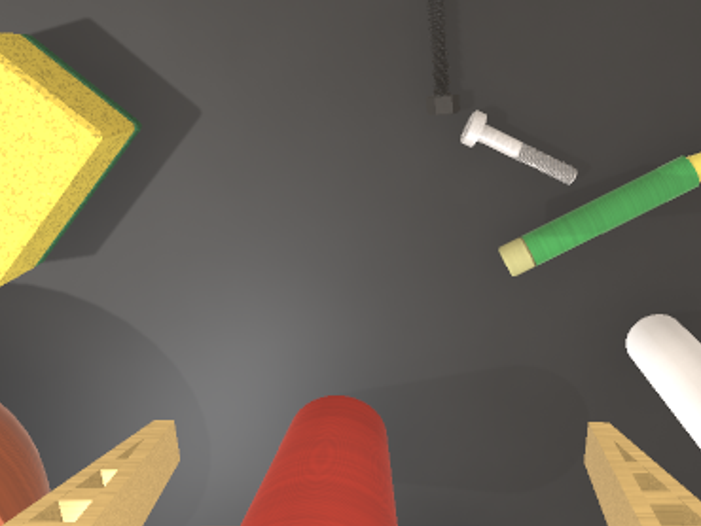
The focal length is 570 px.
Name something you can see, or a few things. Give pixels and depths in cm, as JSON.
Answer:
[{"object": "marker", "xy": [616, 207], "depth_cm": 23.8}, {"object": "bolt", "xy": [514, 148], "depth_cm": 23.7}]

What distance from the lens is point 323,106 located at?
25.1 cm

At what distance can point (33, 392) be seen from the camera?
0.315 m

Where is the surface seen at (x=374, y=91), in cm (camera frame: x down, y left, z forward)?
(-7.5, -1.2, 24.6)

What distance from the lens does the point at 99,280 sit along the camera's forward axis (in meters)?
0.289

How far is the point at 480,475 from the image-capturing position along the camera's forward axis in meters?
0.310

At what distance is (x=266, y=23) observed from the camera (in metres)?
0.241

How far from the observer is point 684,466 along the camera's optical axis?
0.975 feet

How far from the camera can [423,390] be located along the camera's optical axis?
29.5 centimetres

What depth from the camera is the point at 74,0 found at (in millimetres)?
246
